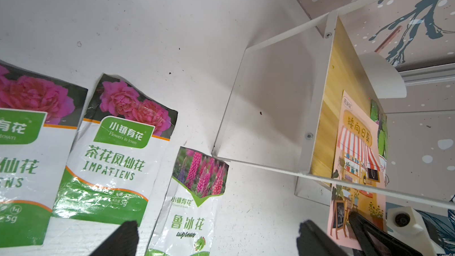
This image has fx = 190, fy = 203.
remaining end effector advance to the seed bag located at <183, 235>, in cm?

about 11.2 centimetres

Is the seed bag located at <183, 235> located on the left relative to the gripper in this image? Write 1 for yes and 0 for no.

1

